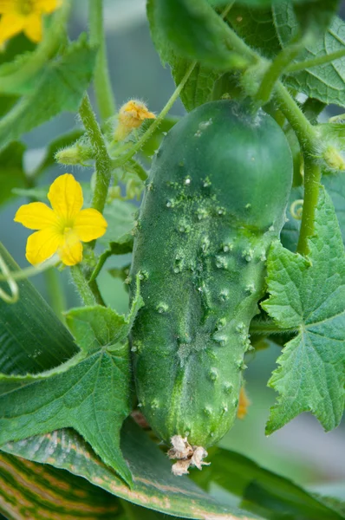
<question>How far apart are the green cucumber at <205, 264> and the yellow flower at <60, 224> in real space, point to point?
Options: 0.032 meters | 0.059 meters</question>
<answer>0.059 meters</answer>
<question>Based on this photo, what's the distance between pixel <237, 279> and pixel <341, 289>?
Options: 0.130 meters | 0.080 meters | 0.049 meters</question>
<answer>0.049 meters</answer>
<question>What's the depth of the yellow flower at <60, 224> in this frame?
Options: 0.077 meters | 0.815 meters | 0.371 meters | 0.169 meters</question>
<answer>0.371 meters</answer>
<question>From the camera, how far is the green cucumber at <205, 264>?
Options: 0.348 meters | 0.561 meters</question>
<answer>0.348 meters</answer>
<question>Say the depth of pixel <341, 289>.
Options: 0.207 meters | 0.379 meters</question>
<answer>0.379 meters</answer>
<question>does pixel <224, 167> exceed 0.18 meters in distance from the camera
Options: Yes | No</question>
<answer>Yes</answer>
